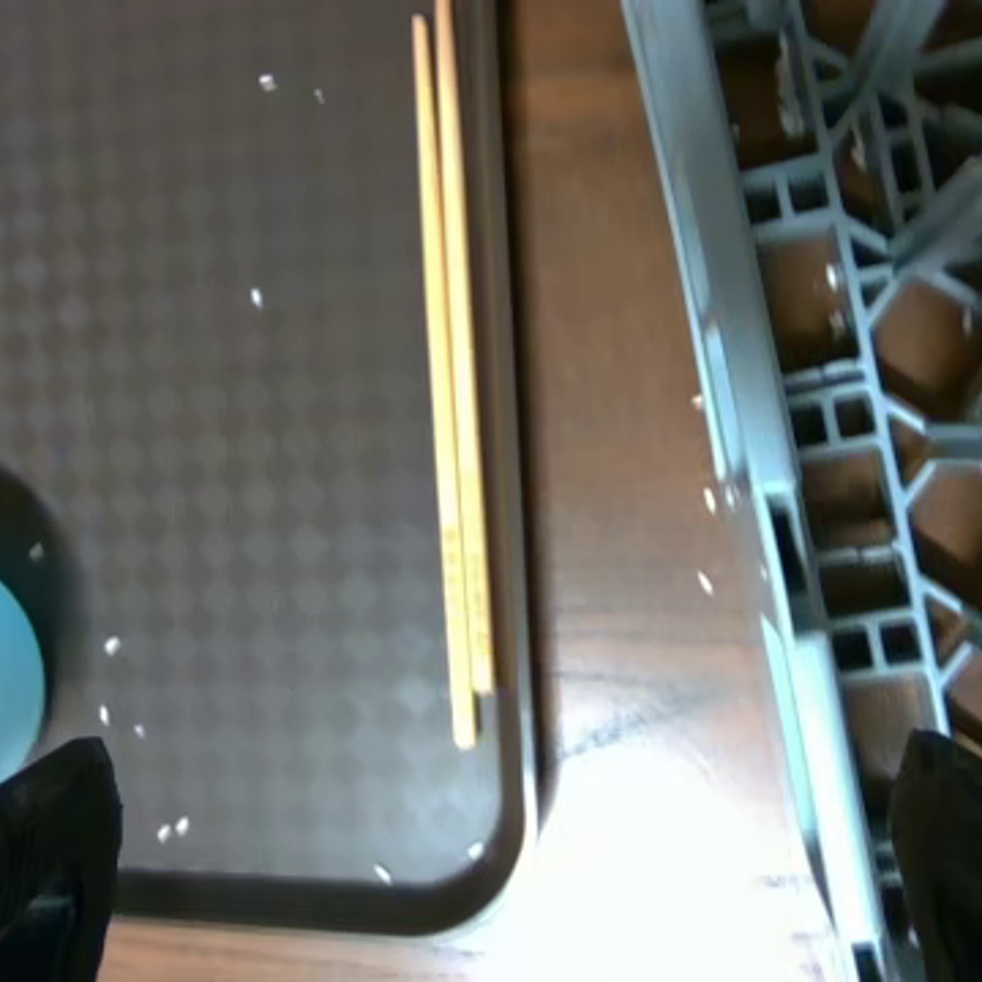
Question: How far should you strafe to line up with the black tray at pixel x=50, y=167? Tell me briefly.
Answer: 17.2 cm to the left.

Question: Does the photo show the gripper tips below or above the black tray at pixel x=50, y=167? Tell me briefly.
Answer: In the photo, the gripper tips are below the black tray at pixel x=50, y=167.

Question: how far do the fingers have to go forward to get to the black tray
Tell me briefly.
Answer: 27.0 cm.

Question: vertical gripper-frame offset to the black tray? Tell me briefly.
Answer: Should be 4.3 cm up.

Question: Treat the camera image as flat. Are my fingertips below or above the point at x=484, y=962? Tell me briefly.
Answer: The fingertips appear above the point at x=484, y=962 in the camera image.

